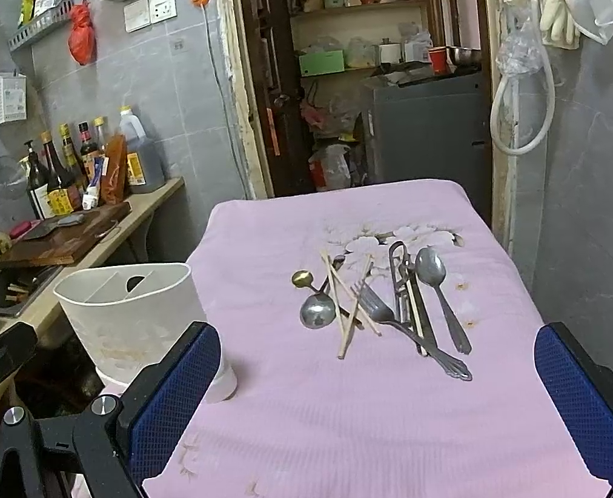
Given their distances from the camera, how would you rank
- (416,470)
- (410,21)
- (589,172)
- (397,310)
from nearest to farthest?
(416,470) → (397,310) → (589,172) → (410,21)

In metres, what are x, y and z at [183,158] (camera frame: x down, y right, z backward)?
(-0.256, -0.371, -1.037)

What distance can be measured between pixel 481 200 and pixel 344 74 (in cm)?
115.7

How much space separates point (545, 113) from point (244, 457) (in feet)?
3.316

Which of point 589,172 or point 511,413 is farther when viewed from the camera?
point 589,172

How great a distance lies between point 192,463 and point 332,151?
183.8 cm

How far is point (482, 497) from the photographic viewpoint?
20.2 cm

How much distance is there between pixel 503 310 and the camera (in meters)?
0.366

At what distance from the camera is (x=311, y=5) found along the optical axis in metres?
1.815

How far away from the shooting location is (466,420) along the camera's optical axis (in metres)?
0.267

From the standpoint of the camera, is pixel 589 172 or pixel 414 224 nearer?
pixel 414 224

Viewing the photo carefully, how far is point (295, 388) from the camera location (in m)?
0.344

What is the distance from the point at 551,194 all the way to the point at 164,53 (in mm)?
1164

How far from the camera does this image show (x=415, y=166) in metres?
1.323

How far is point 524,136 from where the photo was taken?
2.798 feet

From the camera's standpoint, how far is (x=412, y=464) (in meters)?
0.243

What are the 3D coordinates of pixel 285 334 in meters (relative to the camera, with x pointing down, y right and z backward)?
(0.097, -0.026, -0.420)

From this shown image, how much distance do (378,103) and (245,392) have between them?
113.2 cm

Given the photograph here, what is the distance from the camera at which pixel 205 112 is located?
0.963 meters

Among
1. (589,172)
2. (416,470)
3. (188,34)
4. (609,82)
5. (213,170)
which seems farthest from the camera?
(213,170)

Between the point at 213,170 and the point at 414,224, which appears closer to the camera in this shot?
the point at 414,224

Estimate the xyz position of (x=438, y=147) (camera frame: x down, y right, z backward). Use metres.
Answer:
(-0.376, 0.485, -1.281)

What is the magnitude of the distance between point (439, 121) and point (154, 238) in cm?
108.4
